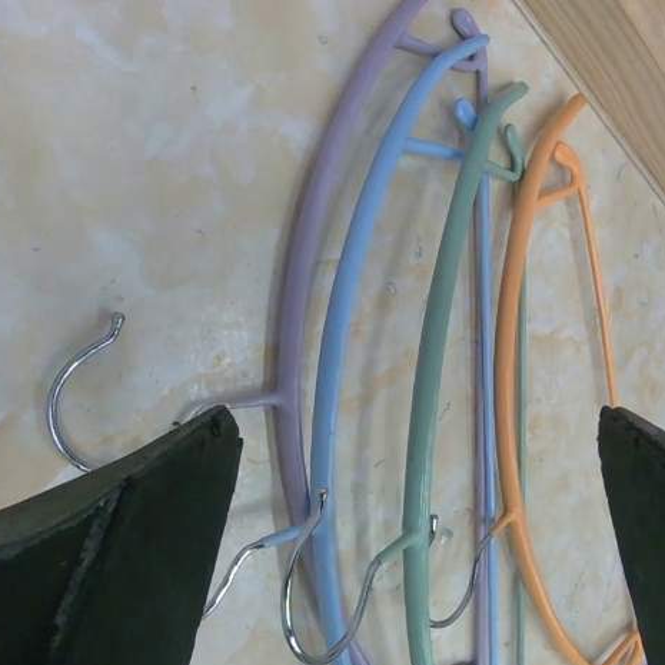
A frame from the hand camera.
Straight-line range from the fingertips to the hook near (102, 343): 12.0 centimeters.
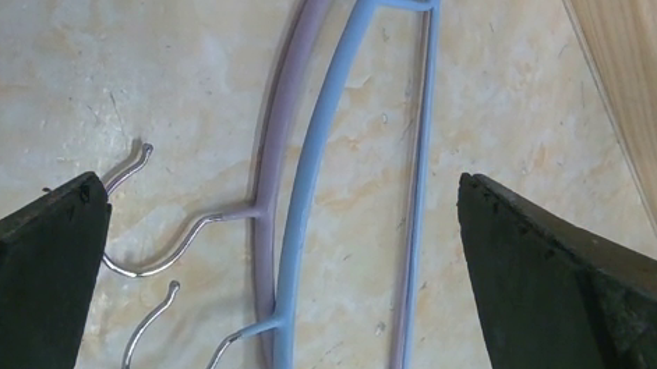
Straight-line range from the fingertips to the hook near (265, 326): 15.8 centimeters.
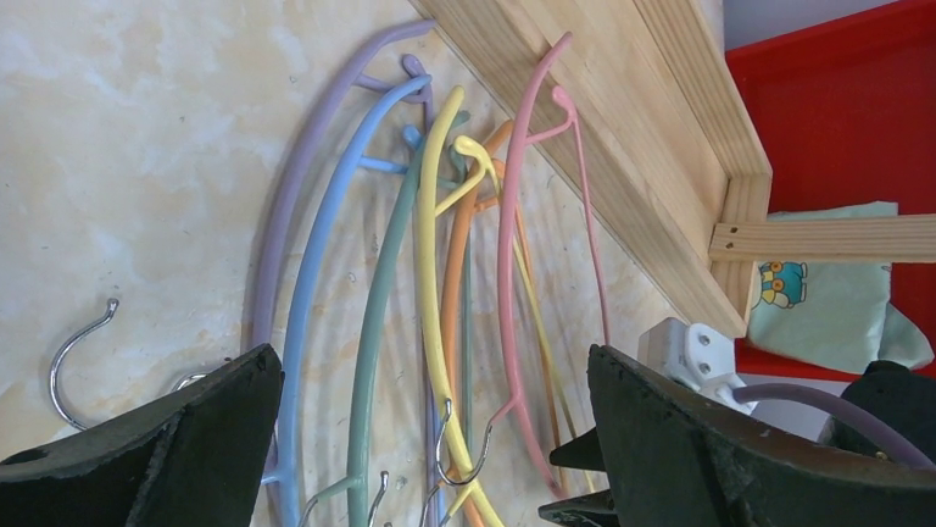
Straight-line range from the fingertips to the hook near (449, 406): 15.3 centimeters.
